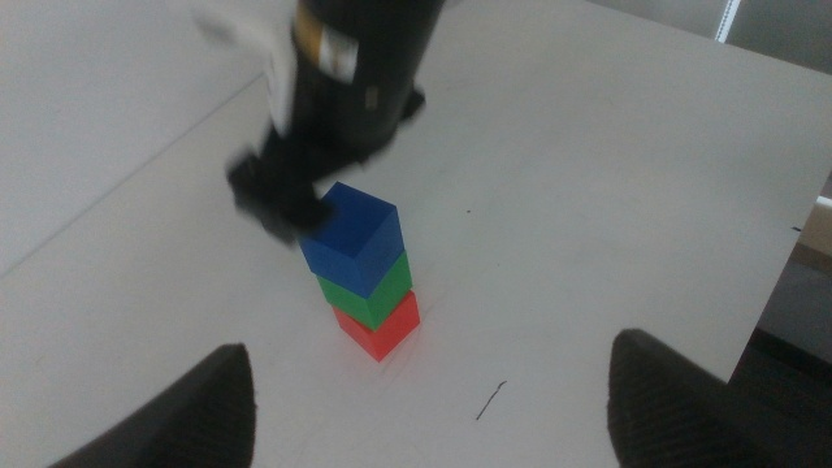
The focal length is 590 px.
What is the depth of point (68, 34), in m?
0.55
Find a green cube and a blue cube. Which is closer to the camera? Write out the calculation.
Green cube: pixel (368, 310), depth ~ 41.6 cm
Blue cube: pixel (354, 248), depth ~ 36.6 cm
Comparison: 36.6 < 41.6
Closer: blue cube
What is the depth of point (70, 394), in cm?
52.7
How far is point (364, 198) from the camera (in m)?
0.39
